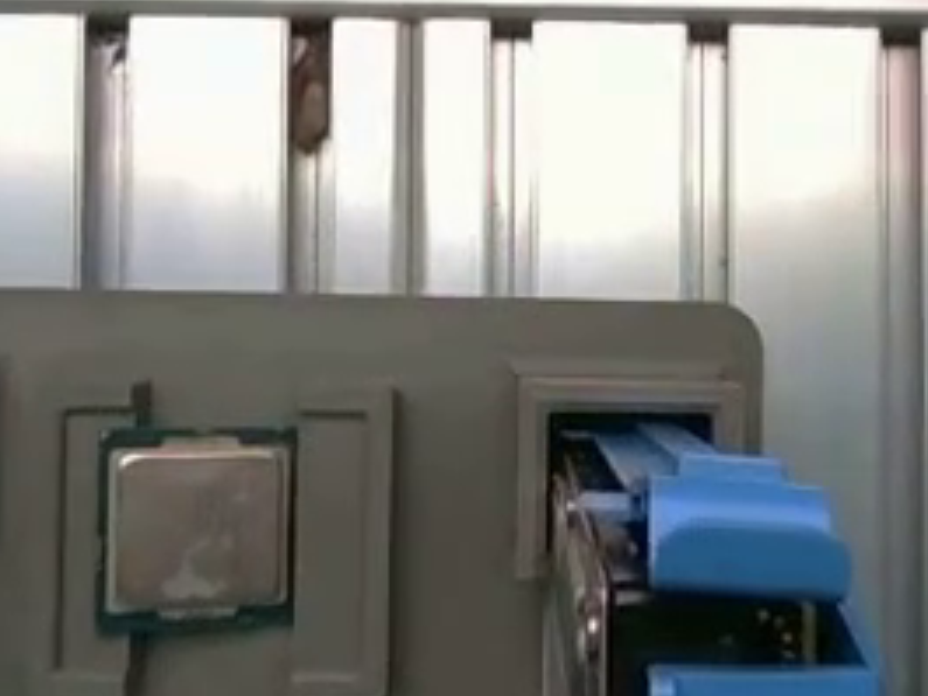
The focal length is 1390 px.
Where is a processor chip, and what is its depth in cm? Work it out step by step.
Position in the image: (190, 498)
Edges: (196, 431), (196, 627)
Span in pixels = 627 − 431 = 196 px
Real span ≈ 3.6 cm
Distance from the camera = focal length × real span ÷ span in pixels = 1390 × 3.6 ÷ 196 = 25.5 cm
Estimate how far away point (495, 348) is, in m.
0.27
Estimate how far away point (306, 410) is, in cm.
26.0
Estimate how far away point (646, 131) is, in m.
0.28
